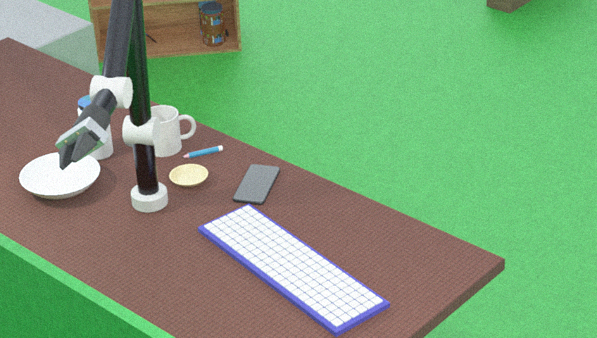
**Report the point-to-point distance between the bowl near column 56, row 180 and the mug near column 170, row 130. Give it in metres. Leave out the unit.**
0.27

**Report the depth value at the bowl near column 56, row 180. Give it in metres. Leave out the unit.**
2.67

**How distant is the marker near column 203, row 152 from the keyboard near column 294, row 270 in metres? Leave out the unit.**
0.50

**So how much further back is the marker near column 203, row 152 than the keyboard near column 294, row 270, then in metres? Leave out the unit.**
0.39

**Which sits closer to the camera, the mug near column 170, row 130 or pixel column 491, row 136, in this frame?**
mug near column 170, row 130

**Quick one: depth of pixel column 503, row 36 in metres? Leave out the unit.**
4.70

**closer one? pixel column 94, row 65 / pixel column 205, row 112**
pixel column 94, row 65

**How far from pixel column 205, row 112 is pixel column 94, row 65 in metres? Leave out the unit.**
0.68

